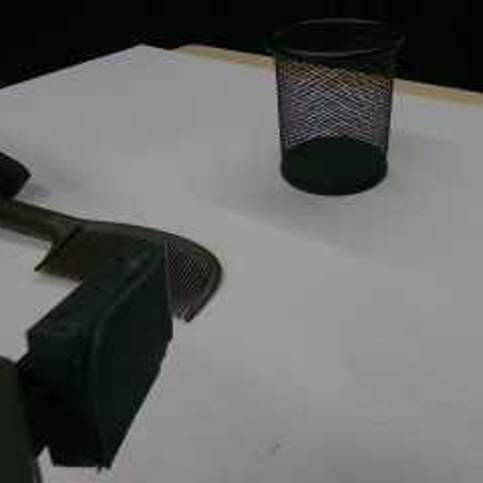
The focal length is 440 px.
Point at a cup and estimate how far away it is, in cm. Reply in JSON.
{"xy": [337, 63], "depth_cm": 25.3}
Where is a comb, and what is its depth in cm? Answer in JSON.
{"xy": [87, 242], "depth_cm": 26.7}
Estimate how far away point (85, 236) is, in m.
0.271
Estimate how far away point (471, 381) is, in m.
0.193
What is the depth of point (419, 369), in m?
0.198
